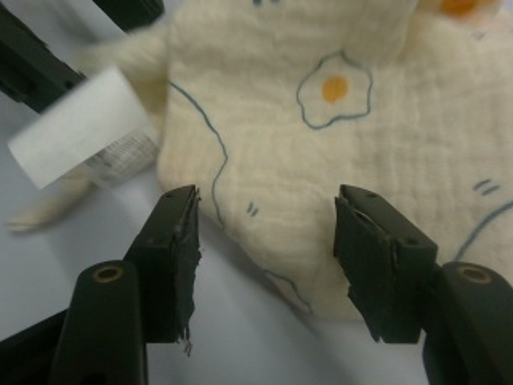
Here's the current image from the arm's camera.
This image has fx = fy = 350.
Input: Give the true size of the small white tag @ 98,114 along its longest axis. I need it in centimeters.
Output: 4.4 centimeters, roughly.
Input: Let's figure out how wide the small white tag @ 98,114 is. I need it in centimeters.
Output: Just about 2.0 centimeters.
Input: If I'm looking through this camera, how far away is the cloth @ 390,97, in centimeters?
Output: Its depth is about 12.0 centimeters.
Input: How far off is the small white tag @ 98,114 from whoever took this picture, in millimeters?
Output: Looks like 115 millimeters.
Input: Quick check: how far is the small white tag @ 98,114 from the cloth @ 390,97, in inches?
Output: Around 3.9 inches.
